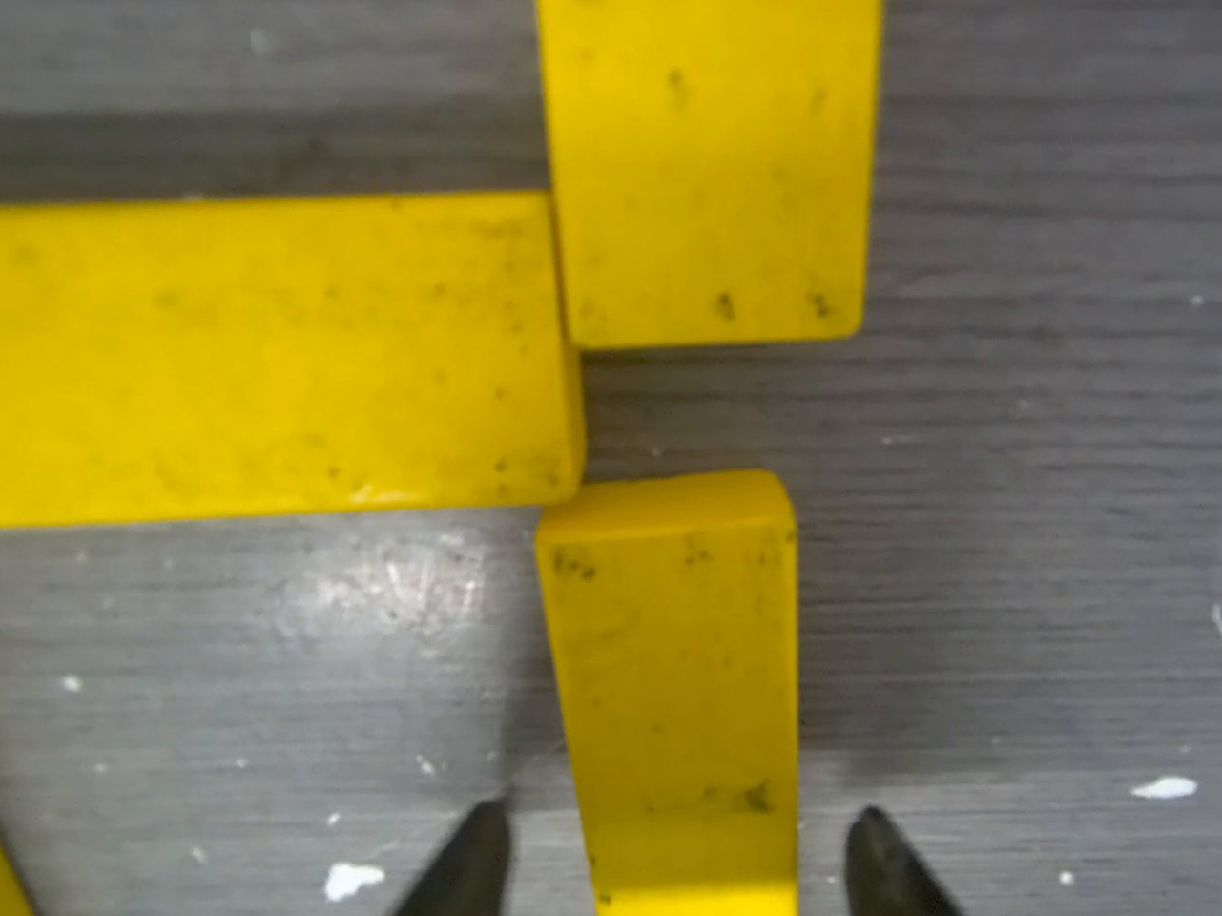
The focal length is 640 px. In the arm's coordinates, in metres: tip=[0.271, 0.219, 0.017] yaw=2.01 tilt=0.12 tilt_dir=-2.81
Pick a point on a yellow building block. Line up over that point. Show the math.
Yellow building block: pixel (664, 557)
Spot straight below the gripper: (711, 833)
Gap right in the picture: about -0.006 m
Gap up in the picture: about 0.048 m
Picture right, in the arm's axes = (cos(yaw), sin(yaw)) = (cos(2.01), sin(2.01)) = (-0.425, 0.905)
Picture up, in the arm's axes = (-sin(yaw), cos(yaw)) = (-0.905, -0.425)
Move = gap right * picture right + gap up * picture up = -0.006 * (-0.425, 0.905) + 0.048 * (-0.905, -0.425) = (-0.041, -0.026) m
Goal = tip + move = (0.271, 0.219) + (-0.041, -0.026) = (0.230, 0.193) m
Distance to move = sqrt((-0.041)^2 + (-0.026)^2) = 0.049 m
Lined up before moving (within 0.02 m)? 0.049 >= 0.02, so no
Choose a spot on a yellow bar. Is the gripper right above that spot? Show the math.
Yellow bar: pixel (276, 355)
Spot straight below the gripper: (711, 833)
Gap right in the picture: about -0.042 m
Gap up in the picture: about 0.068 m
Picture right, in the arm's axes = (cos(yaw), sin(yaw)) = (cos(2.01), sin(2.01)) = (-0.425, 0.905)
Picture up, in the arm's axes = (-sin(yaw), cos(yaw)) = (-0.905, -0.425)
Move = gap right * picture right + gap up * picture up = -0.042 * (-0.425, 0.905) + 0.068 * (-0.905, -0.425) = (-0.044, -0.067) m
Goal = tip + move = (0.271, 0.219) + (-0.044, -0.067) = (0.227, 0.152) m
Distance to move = sqrt((-0.044)^2 + (-0.067)^2) = 0.080 m
Lined up (within 0.02 m)? 0.080 >= 0.02, so no
